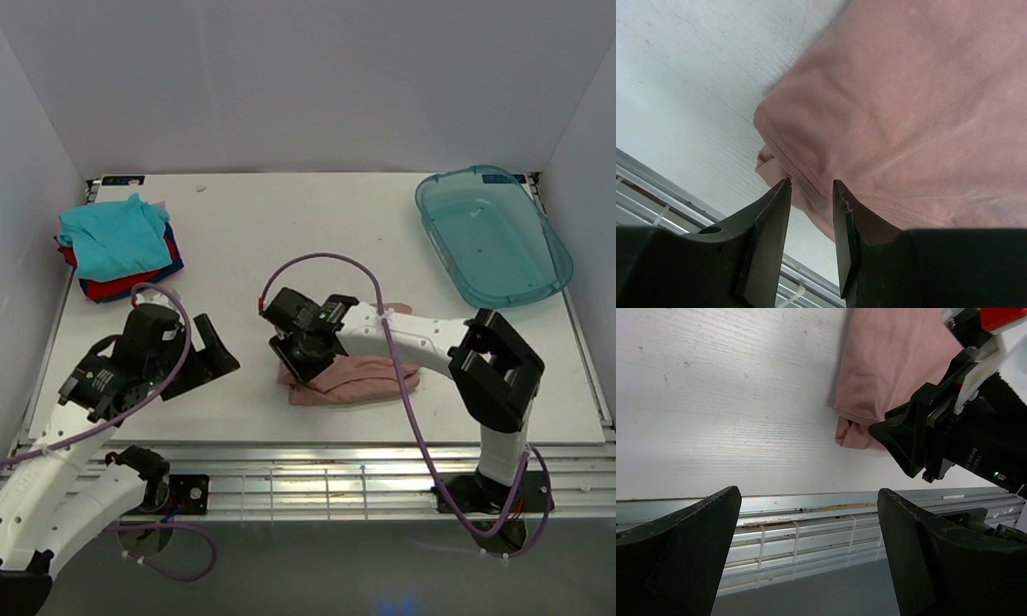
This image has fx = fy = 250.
The approach-axis offset between the TCP and the folded dusty-pink t-shirt @ column 905, row 96 is 3.1 centimeters.
Lining my fingers up with the folded dusty-pink t-shirt @ column 905, row 96 takes a sideways move of 5.2 centimeters right.
